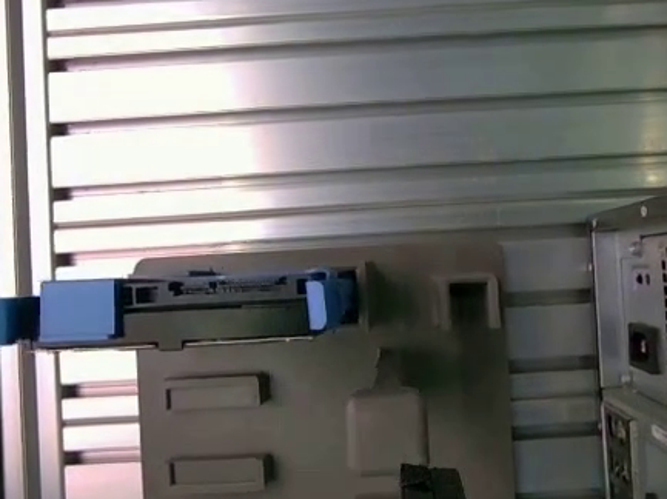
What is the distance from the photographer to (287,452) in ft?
1.18

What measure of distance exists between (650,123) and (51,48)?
1.215ft

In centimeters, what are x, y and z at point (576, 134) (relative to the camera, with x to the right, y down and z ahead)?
(14.7, -7.0, 35.6)

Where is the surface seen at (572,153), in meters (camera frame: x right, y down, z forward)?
(0.144, -0.058, 0.356)

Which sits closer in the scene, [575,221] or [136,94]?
[575,221]

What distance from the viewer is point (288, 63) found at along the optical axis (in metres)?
0.38

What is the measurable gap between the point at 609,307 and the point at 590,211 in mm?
58

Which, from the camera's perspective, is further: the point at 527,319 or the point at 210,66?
the point at 210,66

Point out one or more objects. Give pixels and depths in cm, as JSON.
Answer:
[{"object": "disk", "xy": [196, 307], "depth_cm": 21.7}]

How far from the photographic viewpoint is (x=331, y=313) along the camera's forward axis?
206mm

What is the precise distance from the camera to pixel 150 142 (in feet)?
1.26

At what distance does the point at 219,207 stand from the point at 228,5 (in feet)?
0.41

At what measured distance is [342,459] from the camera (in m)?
0.36

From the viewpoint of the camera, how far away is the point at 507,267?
357 millimetres

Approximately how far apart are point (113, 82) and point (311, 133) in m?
0.13

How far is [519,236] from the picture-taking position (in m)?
0.36

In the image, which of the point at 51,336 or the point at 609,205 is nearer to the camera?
the point at 51,336

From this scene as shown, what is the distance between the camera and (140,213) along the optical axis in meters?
0.38
